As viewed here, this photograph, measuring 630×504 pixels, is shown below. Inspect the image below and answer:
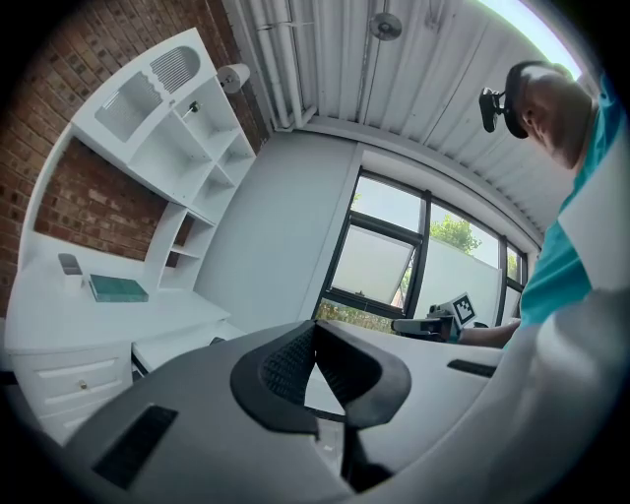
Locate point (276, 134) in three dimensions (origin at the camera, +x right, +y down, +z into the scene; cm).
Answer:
(-47.8, -147.1, 154.4)

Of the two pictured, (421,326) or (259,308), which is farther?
(259,308)

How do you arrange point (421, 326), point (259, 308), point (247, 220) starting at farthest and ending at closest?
point (247, 220), point (259, 308), point (421, 326)

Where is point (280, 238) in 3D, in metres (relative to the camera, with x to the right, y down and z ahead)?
(-0.293, -0.112, 1.245)

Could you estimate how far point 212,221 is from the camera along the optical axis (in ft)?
2.94

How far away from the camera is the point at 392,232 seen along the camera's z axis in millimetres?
1502

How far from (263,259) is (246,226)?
357mm

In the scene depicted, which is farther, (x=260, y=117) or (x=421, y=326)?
(x=260, y=117)

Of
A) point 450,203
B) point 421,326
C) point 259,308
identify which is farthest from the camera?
point 450,203

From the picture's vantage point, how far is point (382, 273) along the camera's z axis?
63.75 inches

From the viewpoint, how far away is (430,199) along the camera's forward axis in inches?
61.13

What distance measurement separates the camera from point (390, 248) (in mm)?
1640

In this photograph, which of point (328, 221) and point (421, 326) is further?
point (328, 221)

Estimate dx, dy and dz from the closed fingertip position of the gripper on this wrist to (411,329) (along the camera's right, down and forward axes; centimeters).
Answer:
(20.1, 11.3, 15.4)

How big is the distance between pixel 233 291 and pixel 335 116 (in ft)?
7.16

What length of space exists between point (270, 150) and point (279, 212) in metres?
0.86

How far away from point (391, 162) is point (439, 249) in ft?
3.97

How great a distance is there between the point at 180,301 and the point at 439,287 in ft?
7.86

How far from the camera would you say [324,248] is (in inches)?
47.35

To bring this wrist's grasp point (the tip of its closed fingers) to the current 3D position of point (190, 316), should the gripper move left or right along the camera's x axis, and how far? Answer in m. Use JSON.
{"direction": "left", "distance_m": 0.619}

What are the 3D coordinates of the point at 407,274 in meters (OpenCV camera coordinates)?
(1.097, 0.266, 1.585)

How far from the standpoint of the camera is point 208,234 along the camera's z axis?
3.010 feet

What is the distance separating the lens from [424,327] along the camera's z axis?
0.831 feet

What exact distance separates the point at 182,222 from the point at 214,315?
75.2 cm

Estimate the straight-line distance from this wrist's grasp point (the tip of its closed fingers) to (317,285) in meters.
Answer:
1.05

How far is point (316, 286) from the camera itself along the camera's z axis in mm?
1139

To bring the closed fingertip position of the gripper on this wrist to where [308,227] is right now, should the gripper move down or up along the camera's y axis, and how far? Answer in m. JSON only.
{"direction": "up", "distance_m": 0.258}
